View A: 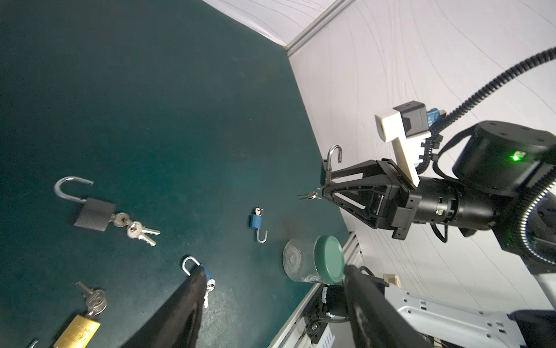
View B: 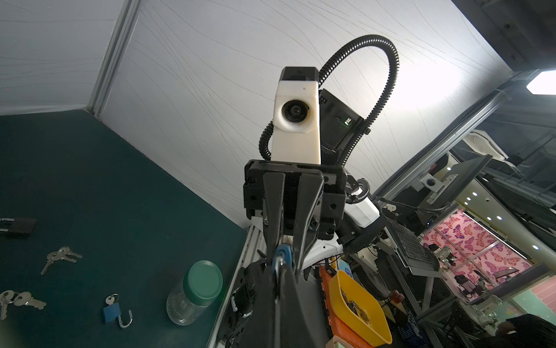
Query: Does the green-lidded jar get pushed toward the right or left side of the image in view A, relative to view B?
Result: right
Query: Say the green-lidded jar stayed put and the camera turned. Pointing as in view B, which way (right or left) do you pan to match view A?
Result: left
